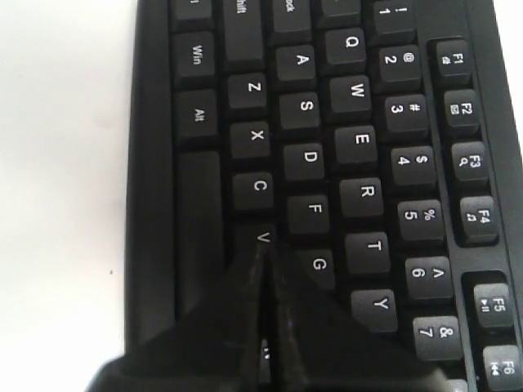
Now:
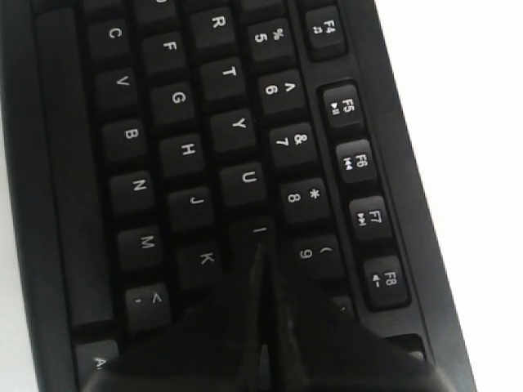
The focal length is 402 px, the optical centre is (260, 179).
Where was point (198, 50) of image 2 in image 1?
[342, 217]
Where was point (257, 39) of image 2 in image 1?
[405, 216]
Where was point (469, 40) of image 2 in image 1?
out of view
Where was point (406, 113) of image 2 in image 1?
out of view
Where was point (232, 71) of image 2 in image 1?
[376, 245]
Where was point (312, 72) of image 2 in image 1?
[458, 257]
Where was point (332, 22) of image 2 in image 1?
[484, 212]
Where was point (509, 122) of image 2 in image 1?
out of view
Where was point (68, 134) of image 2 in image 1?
[200, 283]
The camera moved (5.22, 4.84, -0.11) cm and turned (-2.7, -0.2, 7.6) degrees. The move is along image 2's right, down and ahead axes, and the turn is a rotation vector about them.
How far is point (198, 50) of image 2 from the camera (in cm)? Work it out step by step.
In image 1: (342, 217)
Lens distortion: small
Corrected for the turn = (342, 217) rotated by (2.7, 0.2, -7.6) degrees = (346, 187)
Parallax in x = 346 - 198 = 148 px
Pixels from centre = 346 - 260 = 86 px
Depth = (focal length * move right - pixels from centre * move ahead) / parallax = (402 * 5.22 - 86 * (-0.11)) / 148 = (2098.44 - (-9.46)) / 148 = 2107.9 / 148 = 14.2 cm
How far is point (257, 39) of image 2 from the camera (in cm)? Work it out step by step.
In image 1: (405, 216)
Lens distortion: small
Corrected for the turn = (405, 216) rotated by (2.7, 0.2, -7.6) degrees = (409, 178)
Parallax in x = 409 - 257 = 152 px
Pixels from centre = 409 - 260 = 149 px
Depth = (focal length * move right - pixels from centre * move ahead) / parallax = (402 * 5.22 - 149 * (-0.11)) / 152 = (2098.44 - (-16.39)) / 152 = 2114.83 / 152 = 13.9 cm
